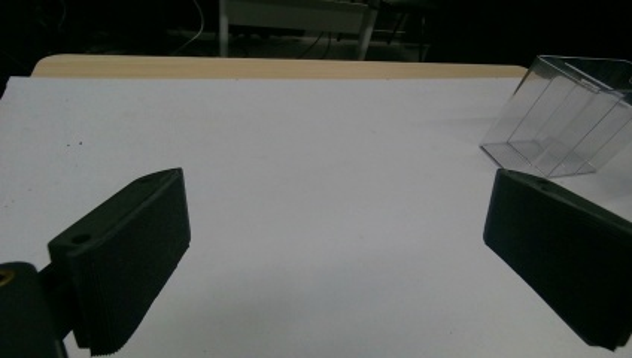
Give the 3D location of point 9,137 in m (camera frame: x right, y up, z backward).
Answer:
(-0.231, 0.031, -0.242)

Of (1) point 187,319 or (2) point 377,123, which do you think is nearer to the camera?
(1) point 187,319

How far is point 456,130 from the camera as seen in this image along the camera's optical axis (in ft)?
1.218

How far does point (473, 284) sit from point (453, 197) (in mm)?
85

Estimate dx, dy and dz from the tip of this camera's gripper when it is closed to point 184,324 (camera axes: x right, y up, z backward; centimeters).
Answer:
(-8.0, -7.5, -6.0)

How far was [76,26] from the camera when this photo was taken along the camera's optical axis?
1499 mm

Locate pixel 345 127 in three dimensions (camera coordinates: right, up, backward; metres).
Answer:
(0.029, 0.053, -0.333)

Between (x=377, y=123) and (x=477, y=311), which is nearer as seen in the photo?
(x=477, y=311)

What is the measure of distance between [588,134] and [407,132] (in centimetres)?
16.0

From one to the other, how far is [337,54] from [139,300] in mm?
2168

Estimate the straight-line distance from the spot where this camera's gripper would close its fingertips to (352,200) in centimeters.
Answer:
15.0

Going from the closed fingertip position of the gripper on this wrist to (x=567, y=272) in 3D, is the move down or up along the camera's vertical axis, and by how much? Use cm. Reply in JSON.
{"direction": "down", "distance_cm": 1.9}

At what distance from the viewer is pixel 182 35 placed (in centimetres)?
174.3

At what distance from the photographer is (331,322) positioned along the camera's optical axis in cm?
18.5

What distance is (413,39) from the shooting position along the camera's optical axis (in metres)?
2.430

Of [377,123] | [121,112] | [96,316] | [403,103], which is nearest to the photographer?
[96,316]

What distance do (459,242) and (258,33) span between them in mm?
2081

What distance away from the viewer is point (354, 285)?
0.205 metres

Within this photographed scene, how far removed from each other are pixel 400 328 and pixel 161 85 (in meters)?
0.309

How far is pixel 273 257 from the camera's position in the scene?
0.210m

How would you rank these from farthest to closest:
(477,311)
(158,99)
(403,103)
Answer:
1. (403,103)
2. (158,99)
3. (477,311)

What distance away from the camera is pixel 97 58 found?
1.256ft

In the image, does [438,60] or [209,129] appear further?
[438,60]

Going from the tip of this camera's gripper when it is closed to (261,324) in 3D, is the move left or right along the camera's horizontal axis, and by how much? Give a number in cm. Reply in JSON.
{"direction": "left", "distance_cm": 4.0}

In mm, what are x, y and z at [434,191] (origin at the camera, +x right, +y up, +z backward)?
(104, -11, -286)

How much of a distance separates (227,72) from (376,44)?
7.142 feet

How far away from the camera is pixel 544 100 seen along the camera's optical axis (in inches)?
11.55
